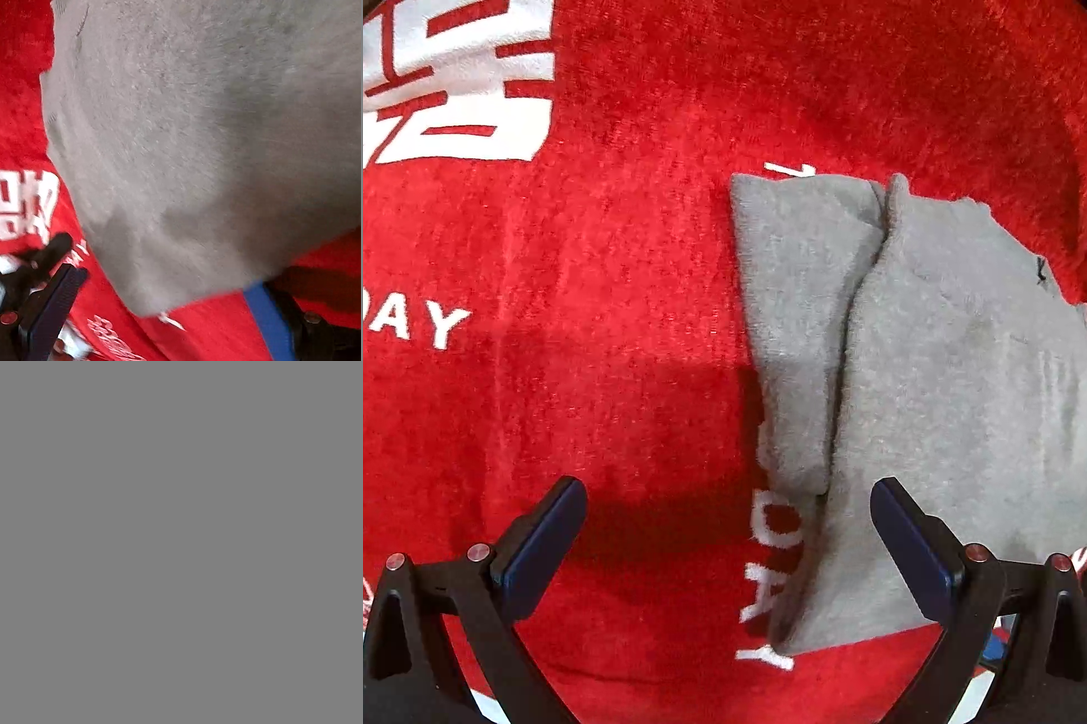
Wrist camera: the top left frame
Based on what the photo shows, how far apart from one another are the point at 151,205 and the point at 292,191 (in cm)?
7.5

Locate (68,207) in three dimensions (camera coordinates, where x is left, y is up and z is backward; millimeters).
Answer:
(182, -43, -376)

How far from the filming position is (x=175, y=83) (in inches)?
3.82

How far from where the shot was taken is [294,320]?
7.0 centimetres

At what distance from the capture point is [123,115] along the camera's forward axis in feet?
0.411

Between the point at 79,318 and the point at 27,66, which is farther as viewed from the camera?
the point at 79,318

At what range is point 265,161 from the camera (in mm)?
81

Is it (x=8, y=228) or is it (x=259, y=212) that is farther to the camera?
(x=8, y=228)

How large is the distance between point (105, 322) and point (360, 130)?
0.446m

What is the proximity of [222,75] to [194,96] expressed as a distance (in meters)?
0.015

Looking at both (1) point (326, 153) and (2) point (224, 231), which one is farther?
(2) point (224, 231)

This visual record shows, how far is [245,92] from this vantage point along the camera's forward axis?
7.9cm

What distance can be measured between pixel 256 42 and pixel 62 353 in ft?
0.935

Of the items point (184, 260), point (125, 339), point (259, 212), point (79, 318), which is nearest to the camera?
point (259, 212)

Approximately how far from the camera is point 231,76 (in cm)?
8.0

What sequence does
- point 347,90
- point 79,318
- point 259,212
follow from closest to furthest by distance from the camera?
point 347,90 → point 259,212 → point 79,318

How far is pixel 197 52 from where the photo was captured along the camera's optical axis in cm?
8.6

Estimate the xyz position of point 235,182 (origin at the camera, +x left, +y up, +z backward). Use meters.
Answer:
(-0.021, 0.000, -0.091)

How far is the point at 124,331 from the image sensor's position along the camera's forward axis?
329mm

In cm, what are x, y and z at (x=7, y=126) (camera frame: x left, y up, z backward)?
(24.4, 8.3, -28.5)

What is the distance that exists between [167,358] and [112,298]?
0.409 ft

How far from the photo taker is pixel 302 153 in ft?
0.233

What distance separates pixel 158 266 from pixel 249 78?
111 millimetres
